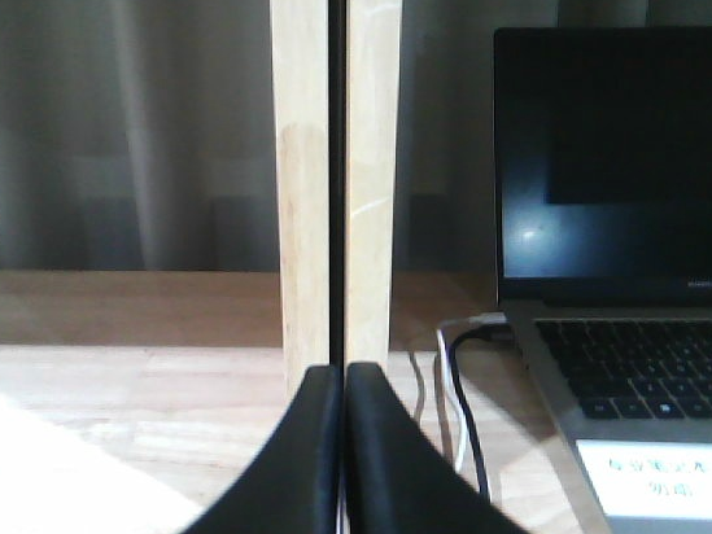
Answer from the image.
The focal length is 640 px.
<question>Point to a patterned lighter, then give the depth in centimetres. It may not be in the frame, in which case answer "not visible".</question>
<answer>not visible</answer>
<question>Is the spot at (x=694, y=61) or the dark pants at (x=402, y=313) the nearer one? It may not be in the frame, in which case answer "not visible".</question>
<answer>not visible</answer>
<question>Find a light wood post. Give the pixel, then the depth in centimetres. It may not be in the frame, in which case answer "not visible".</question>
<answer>(x=370, y=160), 19 centimeters</answer>
